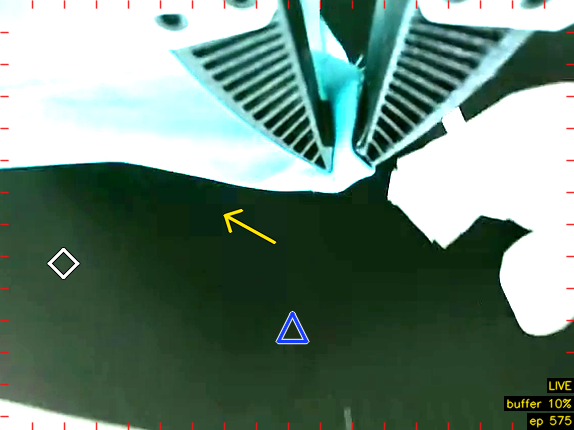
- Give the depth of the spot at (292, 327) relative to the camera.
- 34.9 centimetres.
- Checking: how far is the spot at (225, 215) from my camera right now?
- 36.8 centimetres.
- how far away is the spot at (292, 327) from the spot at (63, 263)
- 19.9 centimetres.
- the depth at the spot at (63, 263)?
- 38.8 centimetres.
